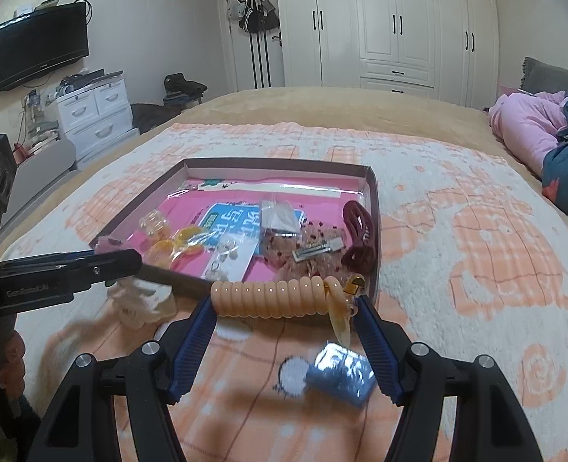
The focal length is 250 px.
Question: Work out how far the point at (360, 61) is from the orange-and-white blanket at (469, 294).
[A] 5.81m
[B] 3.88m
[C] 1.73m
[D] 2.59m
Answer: [D]

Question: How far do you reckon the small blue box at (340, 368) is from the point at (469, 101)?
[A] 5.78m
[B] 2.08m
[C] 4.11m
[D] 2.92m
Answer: [D]

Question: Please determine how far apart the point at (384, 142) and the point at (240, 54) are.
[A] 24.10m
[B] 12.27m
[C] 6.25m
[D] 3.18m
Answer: [D]

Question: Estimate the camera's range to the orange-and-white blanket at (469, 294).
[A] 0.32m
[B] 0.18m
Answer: [B]

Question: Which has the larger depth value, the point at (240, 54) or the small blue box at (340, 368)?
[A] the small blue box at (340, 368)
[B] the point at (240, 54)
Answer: [B]

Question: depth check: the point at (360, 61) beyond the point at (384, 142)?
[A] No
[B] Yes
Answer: [B]

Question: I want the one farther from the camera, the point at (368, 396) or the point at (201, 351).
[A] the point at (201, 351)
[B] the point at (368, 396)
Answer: [B]

